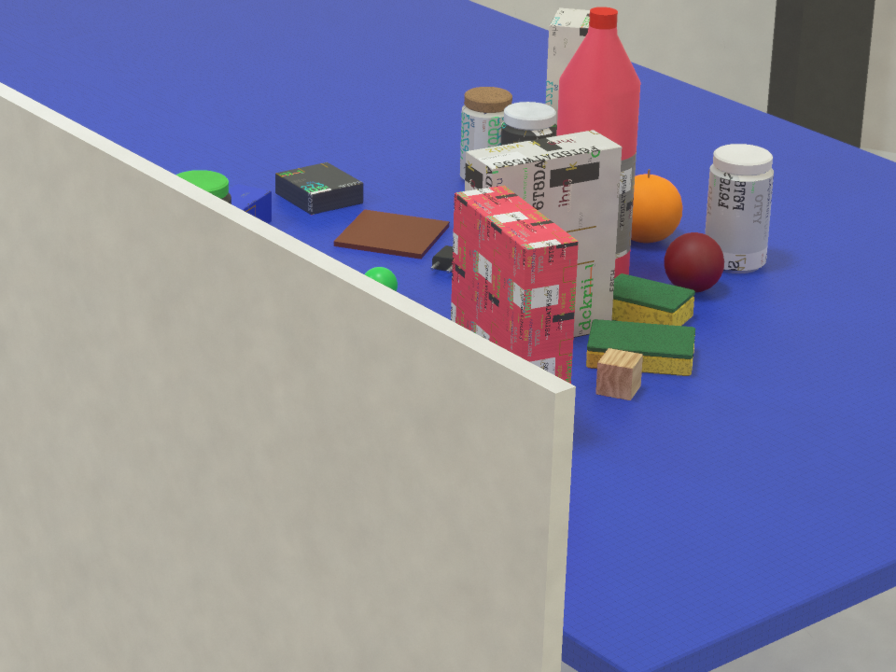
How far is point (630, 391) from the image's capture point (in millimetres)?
2443

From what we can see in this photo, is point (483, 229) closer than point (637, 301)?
Yes

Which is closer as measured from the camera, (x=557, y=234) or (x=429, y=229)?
(x=557, y=234)

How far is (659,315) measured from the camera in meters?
2.593

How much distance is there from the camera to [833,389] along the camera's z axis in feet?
8.148

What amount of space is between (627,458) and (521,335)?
158 millimetres

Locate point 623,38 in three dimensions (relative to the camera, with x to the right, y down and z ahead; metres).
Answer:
(0.420, -0.709, 5.805)

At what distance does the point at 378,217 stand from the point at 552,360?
580mm

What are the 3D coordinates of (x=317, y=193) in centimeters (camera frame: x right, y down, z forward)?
(-15.4, -16.8, 287.4)

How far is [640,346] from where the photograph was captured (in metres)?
2.505

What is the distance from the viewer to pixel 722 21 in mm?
5686

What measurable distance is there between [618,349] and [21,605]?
0.698 metres

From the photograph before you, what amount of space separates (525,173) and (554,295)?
0.207 metres

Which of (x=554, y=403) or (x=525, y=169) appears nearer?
(x=554, y=403)

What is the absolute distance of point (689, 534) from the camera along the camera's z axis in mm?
2201

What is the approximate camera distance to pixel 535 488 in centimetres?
183.6

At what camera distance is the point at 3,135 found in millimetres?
2371
